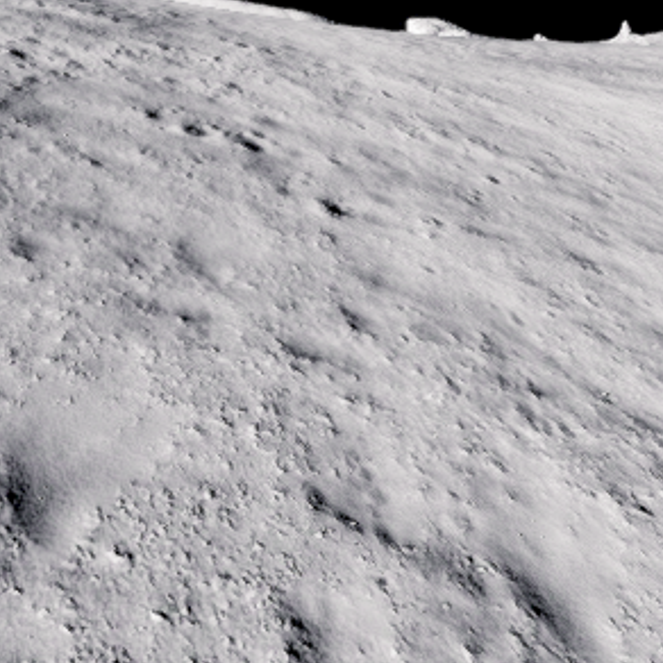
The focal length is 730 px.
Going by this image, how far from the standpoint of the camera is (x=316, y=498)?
6.72 m

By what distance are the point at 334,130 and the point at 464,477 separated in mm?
10651

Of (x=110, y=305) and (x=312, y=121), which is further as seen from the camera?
(x=312, y=121)

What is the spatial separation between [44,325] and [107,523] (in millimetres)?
2719

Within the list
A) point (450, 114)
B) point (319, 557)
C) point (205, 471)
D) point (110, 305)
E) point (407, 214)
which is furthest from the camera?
point (450, 114)

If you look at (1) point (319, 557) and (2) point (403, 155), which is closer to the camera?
(1) point (319, 557)

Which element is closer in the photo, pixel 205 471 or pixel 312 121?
pixel 205 471

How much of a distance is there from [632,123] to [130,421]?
60.5 ft

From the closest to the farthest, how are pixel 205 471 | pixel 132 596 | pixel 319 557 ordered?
pixel 132 596
pixel 319 557
pixel 205 471

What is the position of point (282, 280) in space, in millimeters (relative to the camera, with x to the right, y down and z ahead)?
(-598, -733, 9737)

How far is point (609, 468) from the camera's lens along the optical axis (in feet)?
25.0

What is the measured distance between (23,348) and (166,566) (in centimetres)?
294

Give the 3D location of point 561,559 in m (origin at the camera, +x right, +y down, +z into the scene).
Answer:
(2.03, 1.92, 6.59)

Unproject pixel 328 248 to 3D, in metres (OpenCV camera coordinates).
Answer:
(-0.01, -1.27, 10.76)

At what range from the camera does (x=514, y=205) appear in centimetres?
1357

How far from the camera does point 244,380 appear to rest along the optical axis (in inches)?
310

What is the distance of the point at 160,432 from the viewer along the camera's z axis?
277 inches

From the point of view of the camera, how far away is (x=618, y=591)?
6.40 m

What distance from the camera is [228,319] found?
876cm

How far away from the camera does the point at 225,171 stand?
1265 centimetres

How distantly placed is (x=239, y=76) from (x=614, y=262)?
12010 millimetres

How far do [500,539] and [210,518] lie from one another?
8.12ft

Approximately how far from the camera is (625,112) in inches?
850
